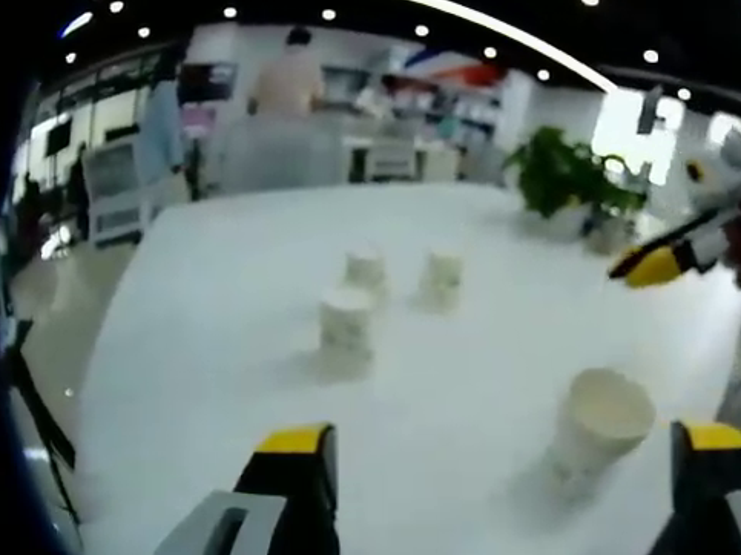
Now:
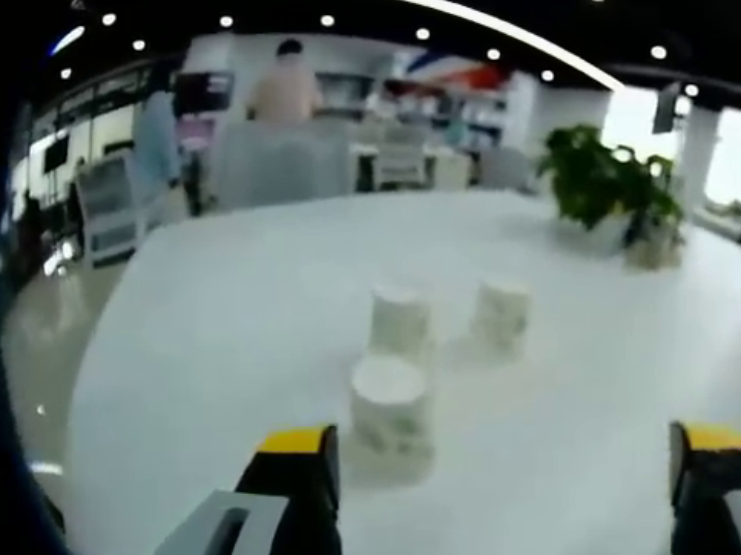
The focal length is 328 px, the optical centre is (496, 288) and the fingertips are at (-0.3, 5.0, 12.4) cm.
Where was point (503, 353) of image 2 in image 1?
[443, 306]
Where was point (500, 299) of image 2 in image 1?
[440, 262]
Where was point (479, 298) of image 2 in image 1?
[427, 263]
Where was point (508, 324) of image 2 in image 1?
[442, 280]
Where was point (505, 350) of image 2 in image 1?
[443, 303]
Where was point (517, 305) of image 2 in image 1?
[451, 266]
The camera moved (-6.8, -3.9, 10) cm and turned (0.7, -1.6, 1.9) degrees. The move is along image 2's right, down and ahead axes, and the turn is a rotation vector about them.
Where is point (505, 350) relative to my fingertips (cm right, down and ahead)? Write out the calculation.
In image 1: (443, 303)
Lens distortion: small
Without the rotation = (443, 303) rotated by (-0.7, 1.6, -1.9) degrees = (453, 309)
Disparity in x = 453 - 505 = -52 px
Pixels from centre = 453 - 496 = -43 px
Depth = (focal length · move right - pixels from centre · move ahead) / disparity = (328 · (-6.8) - (-43) · 10) / (-52) = (-2230.4 - (-430)) / (-52) = -1800.4 / (-52) = 34.6 cm
Right of the camera = (x - centre x) · depth / focal length = (505 - 496) · 34.6 / 328 = 0.9 cm
Down from the camera = (y - centre y) · depth / focal length = (350 - 288) · 34.6 / 328 = 6.5 cm
Offset = (right, down, depth) - fingertips = (0.9, 6.5, 34.6) - (-0.3, 5.0, 12.4) = (1.2, 1.5, 22.2) cm
Between the fingers? no
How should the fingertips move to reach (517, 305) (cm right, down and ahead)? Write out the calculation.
In image 1: (451, 266)
Lens distortion: small
Without the rotation = (451, 266) rotated by (-0.7, 1.6, -1.9) degrees = (460, 271)
Disparity in x = 460 - 517 = -57 px
Pixels from centre = 460 - 496 = -36 px
Depth = (focal length · move right - pixels from centre · move ahead) / disparity = (328 · (-6.8) - (-36) · 10) / (-57) = (-2230.4 - (-360)) / (-57) = -1870.4 / (-57) = 32.8 cm
Right of the camera = (x - centre x) · depth / focal length = (517 - 496) · 32.8 / 328 = 2.1 cm
Down from the camera = (y - centre y) · depth / focal length = (305 - 288) · 32.8 / 328 = 1.7 cm
Offset = (right, down, depth) - fingertips = (2.1, 1.7, 32.8) - (-0.3, 5.0, 12.4) = (2.4, -3.3, 20.4) cm
Between the fingers? no
